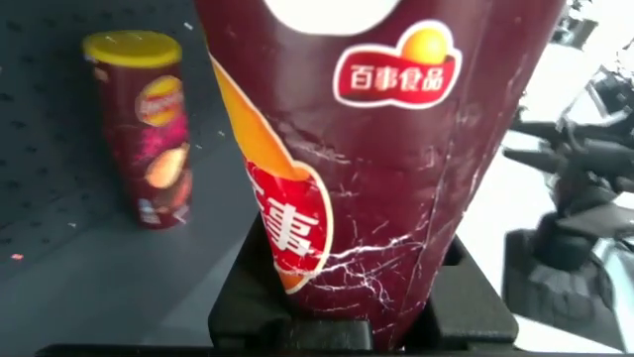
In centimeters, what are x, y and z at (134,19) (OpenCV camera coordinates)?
(-18.9, -16.5, 33.3)

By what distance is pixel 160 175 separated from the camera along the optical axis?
1.100 ft

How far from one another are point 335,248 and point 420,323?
3.4 centimetres

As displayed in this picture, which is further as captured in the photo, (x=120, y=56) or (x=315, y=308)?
(x=120, y=56)

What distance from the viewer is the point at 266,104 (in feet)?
0.14

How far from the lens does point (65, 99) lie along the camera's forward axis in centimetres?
29.7

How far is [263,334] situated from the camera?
0.218 ft

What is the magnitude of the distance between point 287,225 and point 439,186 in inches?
0.98

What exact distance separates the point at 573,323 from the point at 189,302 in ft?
1.39

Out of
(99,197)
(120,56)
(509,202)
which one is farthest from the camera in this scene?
(509,202)

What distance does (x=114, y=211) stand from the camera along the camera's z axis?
384 millimetres

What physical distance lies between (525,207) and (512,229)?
0.08 metres

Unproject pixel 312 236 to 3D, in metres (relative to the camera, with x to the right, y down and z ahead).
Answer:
(-0.001, 0.009, 0.054)

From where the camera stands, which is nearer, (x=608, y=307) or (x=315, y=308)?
(x=315, y=308)

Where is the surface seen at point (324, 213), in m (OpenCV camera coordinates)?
(0.001, 0.005, 0.051)

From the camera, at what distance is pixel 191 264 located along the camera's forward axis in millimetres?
350

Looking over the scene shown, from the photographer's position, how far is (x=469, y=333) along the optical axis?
65mm

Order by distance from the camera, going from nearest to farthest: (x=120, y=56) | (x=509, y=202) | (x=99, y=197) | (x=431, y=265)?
(x=431, y=265)
(x=120, y=56)
(x=99, y=197)
(x=509, y=202)

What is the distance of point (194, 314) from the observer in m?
0.31

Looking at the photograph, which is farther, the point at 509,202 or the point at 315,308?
the point at 509,202

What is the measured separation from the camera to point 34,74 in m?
0.27

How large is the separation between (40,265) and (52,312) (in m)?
0.06

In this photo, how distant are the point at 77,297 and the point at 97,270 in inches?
1.22
